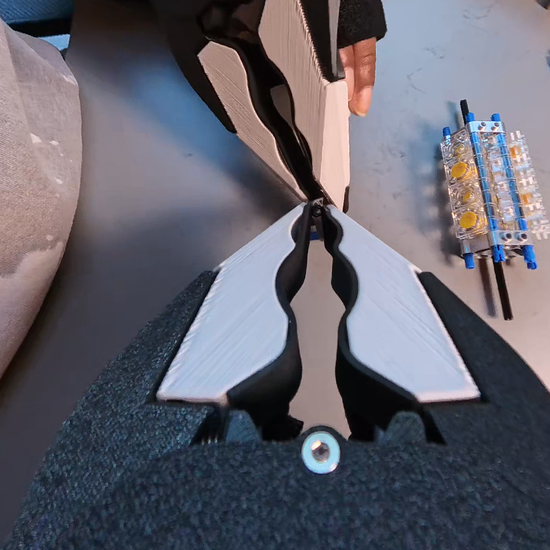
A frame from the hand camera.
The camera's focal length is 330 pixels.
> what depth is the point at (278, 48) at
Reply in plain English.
In this image, the depth of the point at (278, 48) is roughly 131 mm.
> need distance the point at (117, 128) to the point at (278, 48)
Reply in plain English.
The vector from the point at (117, 128) to the point at (278, 48) has a length of 145 mm.
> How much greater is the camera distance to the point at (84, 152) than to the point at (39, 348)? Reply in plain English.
From the camera, the point at (84, 152) is more distant than the point at (39, 348) by 32 mm.
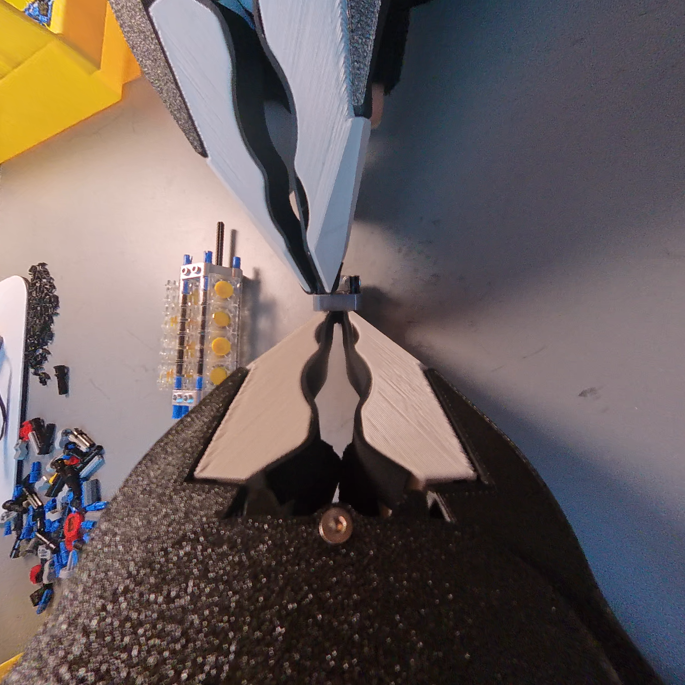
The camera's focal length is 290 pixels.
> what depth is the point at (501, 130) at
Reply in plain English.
In this image, the depth of the point at (501, 130) is roughly 138 mm.
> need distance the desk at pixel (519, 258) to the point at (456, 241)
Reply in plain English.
The vector from the desk at pixel (519, 258) to the point at (456, 241) has a length of 29 mm.
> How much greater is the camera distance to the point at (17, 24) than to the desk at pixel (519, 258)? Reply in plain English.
From the camera, the point at (17, 24) is more distant than the desk at pixel (519, 258) by 59 mm.
